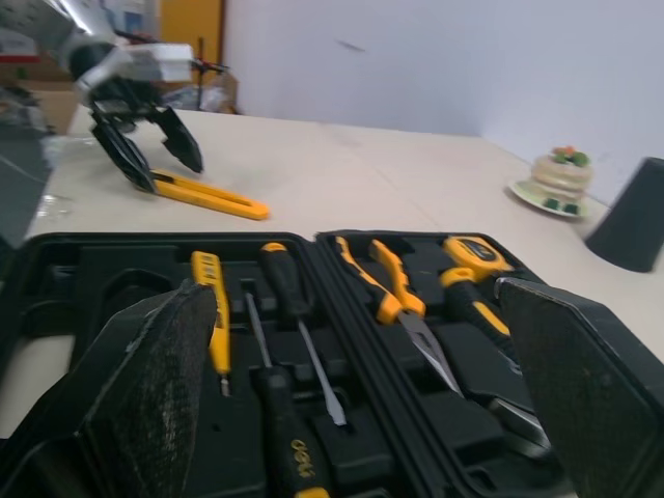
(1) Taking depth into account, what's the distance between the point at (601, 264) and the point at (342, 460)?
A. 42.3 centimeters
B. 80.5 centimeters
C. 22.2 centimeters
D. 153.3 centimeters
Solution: A
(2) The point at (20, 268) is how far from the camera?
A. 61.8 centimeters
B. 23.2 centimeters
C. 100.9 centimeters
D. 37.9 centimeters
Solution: B
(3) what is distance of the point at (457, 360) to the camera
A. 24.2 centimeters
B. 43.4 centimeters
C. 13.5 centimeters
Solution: A
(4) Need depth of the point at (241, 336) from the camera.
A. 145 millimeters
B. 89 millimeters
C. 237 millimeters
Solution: C
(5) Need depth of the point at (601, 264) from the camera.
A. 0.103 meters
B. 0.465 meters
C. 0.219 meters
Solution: B
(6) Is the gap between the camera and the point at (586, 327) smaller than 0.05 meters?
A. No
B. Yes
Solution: A
